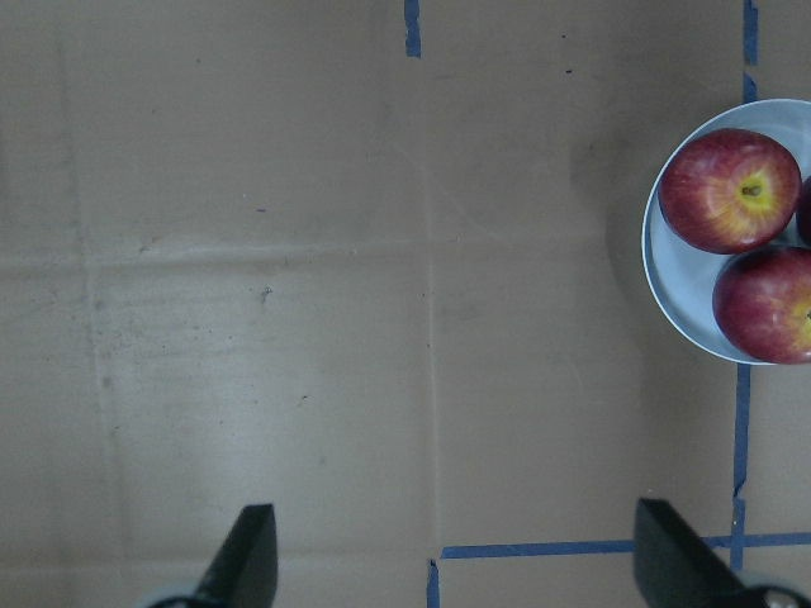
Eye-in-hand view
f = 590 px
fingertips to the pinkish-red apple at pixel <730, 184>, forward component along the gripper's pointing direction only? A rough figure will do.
Estimated 20 centimetres.

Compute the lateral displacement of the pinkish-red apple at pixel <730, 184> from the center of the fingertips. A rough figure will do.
From here, 18 centimetres to the right.

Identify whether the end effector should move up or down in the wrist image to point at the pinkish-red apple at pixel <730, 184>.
Shift up, then it points at the pinkish-red apple at pixel <730, 184>.

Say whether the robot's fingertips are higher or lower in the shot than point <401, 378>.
In the shot, the robot's fingertips appear lower than point <401, 378>.

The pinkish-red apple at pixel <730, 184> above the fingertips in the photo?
Yes.

